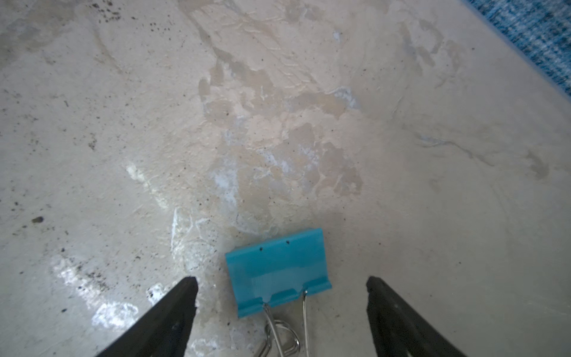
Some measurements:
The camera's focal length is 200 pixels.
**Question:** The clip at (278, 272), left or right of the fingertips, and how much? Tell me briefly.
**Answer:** 3 millimetres left, roughly.

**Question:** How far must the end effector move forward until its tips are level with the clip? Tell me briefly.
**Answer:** Around 9 millimetres forward.

